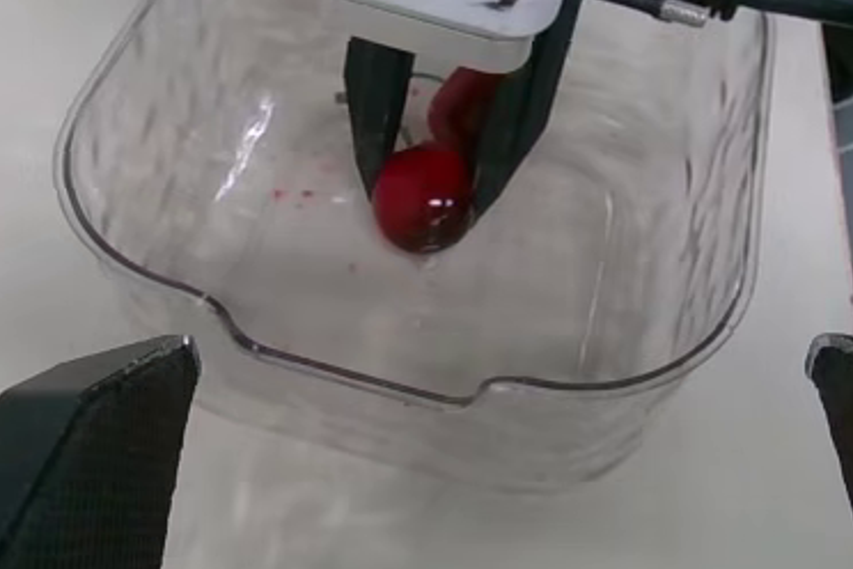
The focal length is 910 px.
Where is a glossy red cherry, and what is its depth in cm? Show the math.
Location: (425, 184)
Endpoints: (421, 145), (421, 253)
Size in the image = 253 - 145 = 108 px
True size ~ 3.1 cm
Depth = focal length * true size / size in the image = 910 * 3.1 / 108 = 26.1 cm
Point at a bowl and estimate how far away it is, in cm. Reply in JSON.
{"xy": [510, 356], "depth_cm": 25.3}
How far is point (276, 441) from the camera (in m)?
0.234
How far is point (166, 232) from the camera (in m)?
0.261
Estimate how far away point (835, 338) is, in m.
0.098
